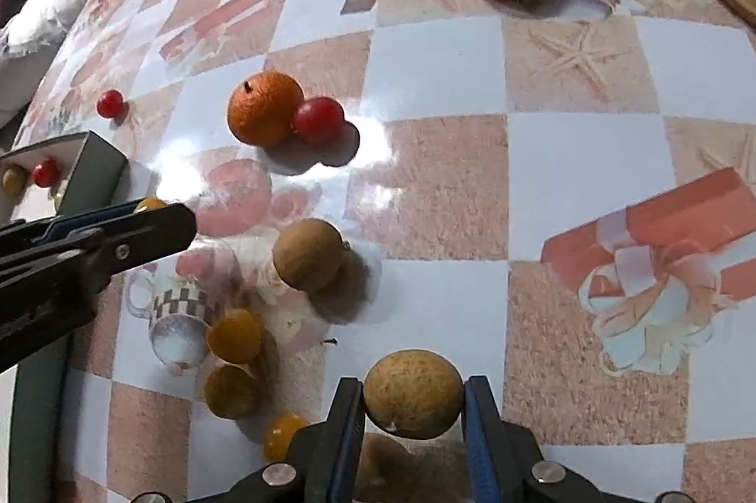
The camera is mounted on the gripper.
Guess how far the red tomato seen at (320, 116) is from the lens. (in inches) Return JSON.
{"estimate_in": 6.7}
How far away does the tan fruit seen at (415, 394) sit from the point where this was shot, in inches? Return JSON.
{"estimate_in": 4.1}
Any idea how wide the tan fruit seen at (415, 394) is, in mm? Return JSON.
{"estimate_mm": 26}
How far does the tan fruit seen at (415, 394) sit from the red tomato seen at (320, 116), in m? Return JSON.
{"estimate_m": 0.123}
